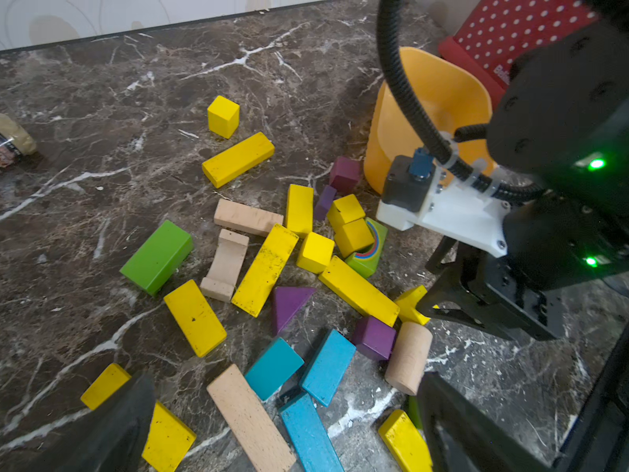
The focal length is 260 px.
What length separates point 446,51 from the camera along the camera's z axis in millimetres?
534

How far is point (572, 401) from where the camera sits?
0.344 metres

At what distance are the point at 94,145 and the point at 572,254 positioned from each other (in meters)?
0.432

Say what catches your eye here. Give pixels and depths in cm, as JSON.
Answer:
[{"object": "table", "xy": [35, 266], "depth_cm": 21.8}, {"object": "yellow building blocks", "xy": [265, 270], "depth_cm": 26.4}]

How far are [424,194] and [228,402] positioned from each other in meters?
0.221

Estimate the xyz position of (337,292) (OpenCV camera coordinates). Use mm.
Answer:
(24, 58, 294)

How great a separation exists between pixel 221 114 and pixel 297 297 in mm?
225

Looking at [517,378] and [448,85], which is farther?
[448,85]

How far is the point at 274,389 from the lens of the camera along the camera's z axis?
0.234 m

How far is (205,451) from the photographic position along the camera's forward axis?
21.1cm

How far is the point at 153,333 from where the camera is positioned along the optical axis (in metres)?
0.230

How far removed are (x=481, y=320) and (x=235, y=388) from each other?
0.679 ft

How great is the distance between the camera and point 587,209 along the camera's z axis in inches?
6.51

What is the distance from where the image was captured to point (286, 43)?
0.451 m

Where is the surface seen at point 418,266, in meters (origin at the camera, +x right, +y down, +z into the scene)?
(0.129, 0.036, 0.351)

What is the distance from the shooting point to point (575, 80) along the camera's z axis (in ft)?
0.390

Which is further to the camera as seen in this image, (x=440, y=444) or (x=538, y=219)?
(x=538, y=219)

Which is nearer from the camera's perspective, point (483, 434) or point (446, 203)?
point (483, 434)
